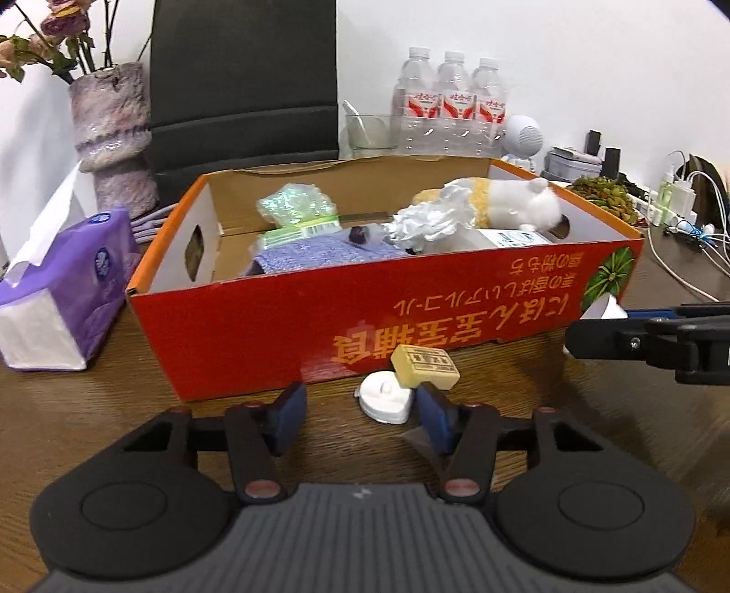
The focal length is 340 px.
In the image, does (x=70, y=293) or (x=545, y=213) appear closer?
(x=70, y=293)

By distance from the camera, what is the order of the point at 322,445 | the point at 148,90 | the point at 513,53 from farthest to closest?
the point at 513,53 > the point at 148,90 > the point at 322,445

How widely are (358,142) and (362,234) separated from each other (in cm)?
35.6

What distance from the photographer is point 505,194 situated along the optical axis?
0.273 meters

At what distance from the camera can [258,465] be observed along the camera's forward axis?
67mm

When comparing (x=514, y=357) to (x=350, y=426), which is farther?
(x=514, y=357)

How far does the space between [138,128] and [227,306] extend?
0.435 m

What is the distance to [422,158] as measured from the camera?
1.107 ft

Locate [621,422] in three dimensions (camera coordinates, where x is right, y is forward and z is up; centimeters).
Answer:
(15.0, 14.8, -6.8)

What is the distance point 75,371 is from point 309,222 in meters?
0.225

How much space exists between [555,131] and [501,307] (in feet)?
2.039

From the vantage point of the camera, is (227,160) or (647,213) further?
(647,213)

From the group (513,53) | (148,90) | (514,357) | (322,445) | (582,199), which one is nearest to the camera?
(322,445)

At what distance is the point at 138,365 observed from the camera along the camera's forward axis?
0.186 m

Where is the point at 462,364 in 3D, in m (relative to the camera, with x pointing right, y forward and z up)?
(0.058, 0.192, -0.034)

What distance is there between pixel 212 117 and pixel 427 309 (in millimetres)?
390

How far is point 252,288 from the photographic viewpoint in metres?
0.133

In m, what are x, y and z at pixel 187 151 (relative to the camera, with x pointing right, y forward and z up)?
(-0.235, 0.378, 0.207)

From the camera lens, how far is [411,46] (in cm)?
44.3

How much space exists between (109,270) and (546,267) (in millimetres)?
308

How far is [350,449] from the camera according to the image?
0.149 metres

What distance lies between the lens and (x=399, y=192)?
0.354m

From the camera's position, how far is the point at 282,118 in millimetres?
387
